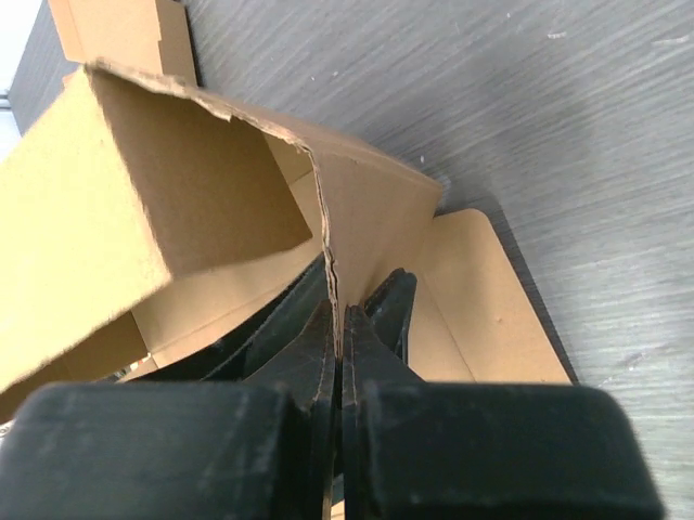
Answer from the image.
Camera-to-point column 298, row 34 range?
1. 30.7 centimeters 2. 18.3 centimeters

1.

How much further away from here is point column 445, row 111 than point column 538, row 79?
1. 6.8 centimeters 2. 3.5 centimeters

2.

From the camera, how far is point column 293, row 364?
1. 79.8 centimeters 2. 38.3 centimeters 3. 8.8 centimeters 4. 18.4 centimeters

3.

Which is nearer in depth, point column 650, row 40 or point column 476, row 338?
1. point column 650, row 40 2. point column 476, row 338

1.

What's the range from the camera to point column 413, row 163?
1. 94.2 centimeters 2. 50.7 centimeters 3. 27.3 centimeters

3.

